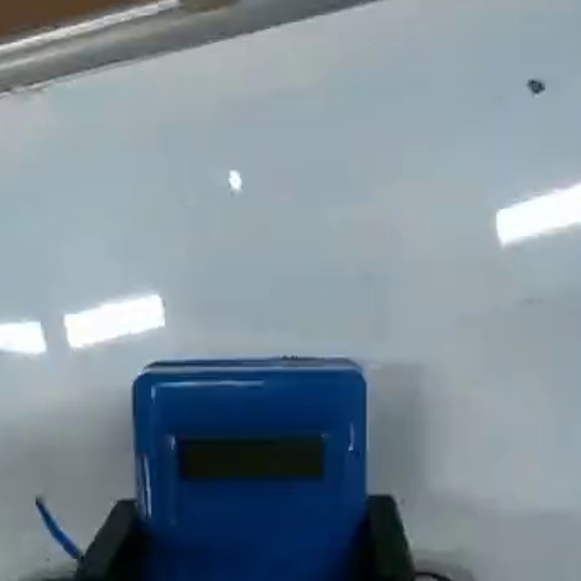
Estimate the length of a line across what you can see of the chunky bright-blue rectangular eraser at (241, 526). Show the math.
Real span: about 4.4 cm
Edge pixels: (143, 526), (357, 526)
Span in pixels = 357 - 143 = 214 px
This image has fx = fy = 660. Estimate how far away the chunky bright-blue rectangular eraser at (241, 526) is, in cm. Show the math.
Distance from the camera = focal length * real span / span in pixels = 660 * 4.4 / 214 = 13.6 cm
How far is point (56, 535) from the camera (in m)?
0.184
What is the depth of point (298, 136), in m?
0.179
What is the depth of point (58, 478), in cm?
18.5
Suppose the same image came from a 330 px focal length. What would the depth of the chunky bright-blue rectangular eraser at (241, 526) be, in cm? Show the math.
Distance from the camera = focal length * real span / span in pixels = 330 * 4.4 / 214 = 6.8 cm
